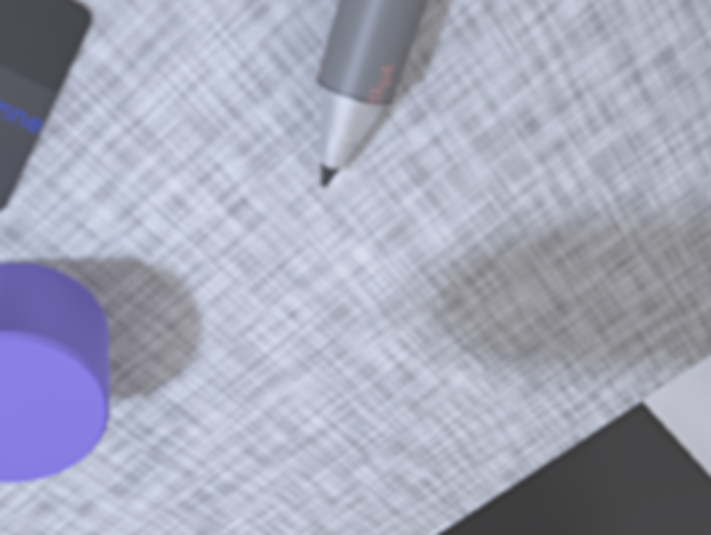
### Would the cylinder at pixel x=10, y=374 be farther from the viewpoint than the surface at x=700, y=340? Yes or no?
no

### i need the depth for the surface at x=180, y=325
20.4 cm

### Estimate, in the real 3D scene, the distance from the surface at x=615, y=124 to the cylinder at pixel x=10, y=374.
16.4 cm

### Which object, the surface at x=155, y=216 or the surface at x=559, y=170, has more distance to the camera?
the surface at x=559, y=170

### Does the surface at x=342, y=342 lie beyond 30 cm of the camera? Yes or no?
no

